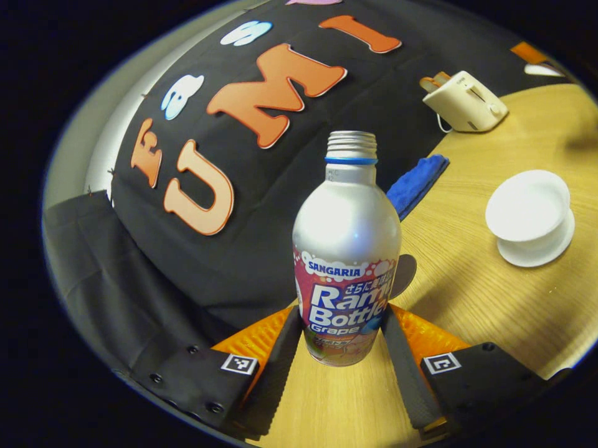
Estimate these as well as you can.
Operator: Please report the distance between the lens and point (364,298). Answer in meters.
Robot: 0.090 meters
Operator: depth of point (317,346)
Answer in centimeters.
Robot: 11.6 centimeters
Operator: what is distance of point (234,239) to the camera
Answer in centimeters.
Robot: 55.7 centimeters
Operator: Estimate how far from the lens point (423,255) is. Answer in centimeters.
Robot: 21.5 centimeters
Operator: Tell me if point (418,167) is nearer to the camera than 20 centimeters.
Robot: Nope
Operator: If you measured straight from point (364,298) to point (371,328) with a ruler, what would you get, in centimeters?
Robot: 3.8 centimeters
